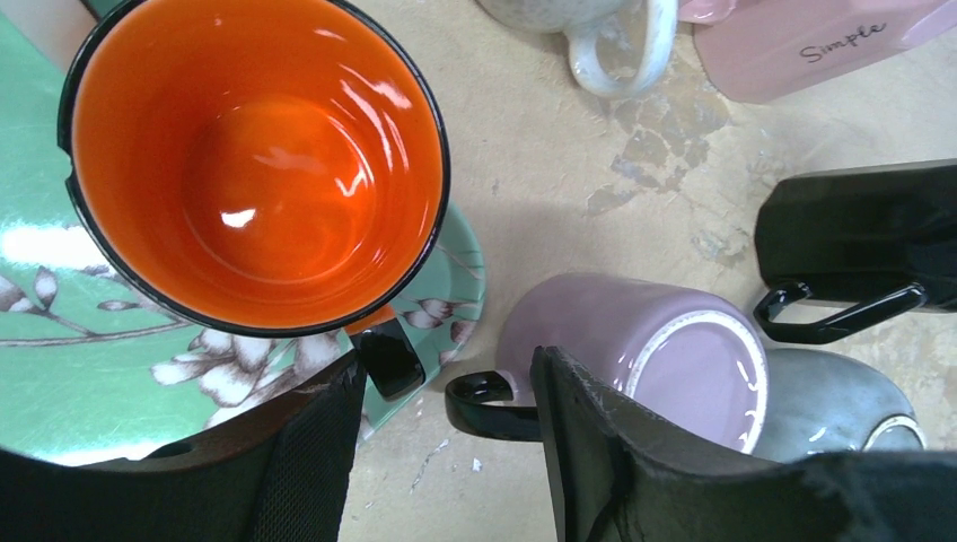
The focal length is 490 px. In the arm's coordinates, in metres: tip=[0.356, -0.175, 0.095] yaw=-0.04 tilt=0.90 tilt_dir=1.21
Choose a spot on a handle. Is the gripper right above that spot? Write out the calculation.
Handle: at (593, 78)
Spot straight below the gripper: (405, 331)
Offset right in the image ≈ 0.087 m
Offset up in the image ≈ 0.122 m
Image right, in the arm's axes = (cos(yaw), sin(yaw)) = (cos(-0.04), sin(-0.04)) = (0.999, -0.040)
Image up, in the arm's axes = (-sin(yaw), cos(yaw)) = (0.040, 0.999)
Move = offset right * image right + offset up * image up = 0.087 * (0.999, -0.040) + 0.122 * (0.040, 0.999) = (0.092, 0.118) m
Target = tip + move = (0.356, -0.175) + (0.092, 0.118) = (0.448, -0.057) m
Length of the move = sqrt(0.092^2 + 0.118^2) = 0.150 m
Lined up (within 0.02 m)? 0.150 >= 0.02, so no
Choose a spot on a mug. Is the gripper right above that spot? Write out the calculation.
Mug: at (251, 130)
Spot straight below the gripper: (405, 331)
Offset right in the image ≈ -0.060 m
Offset up in the image ≈ 0.066 m
Image right, in the arm's axes = (cos(yaw), sin(yaw)) = (cos(-0.04), sin(-0.04)) = (0.999, -0.040)
Image up, in the arm's axes = (-sin(yaw), cos(yaw)) = (0.040, 0.999)
Move = offset right * image right + offset up * image up = -0.060 * (0.999, -0.040) + 0.066 * (0.040, 0.999) = (-0.057, 0.068) m
Target = tip + move = (0.356, -0.175) + (-0.057, 0.068) = (0.299, -0.107) m
Length of the move = sqrt((-0.057)^2 + 0.068^2) = 0.089 m
Lined up (within 0.02 m)? 0.089 >= 0.02, so no
